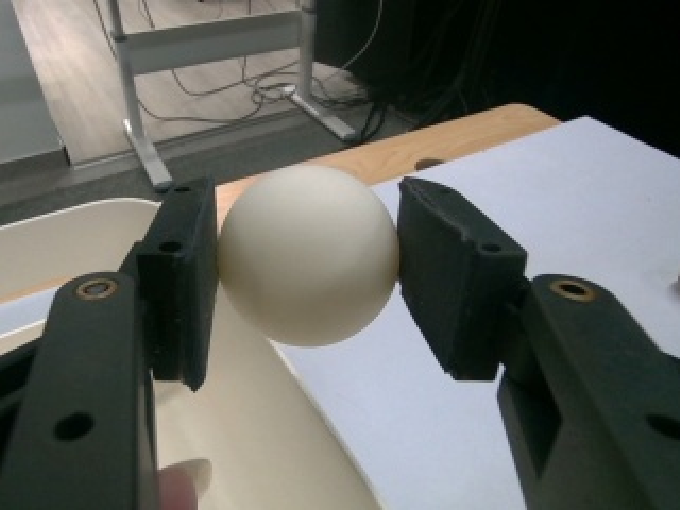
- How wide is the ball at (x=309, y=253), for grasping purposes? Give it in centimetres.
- approx. 4.3 cm
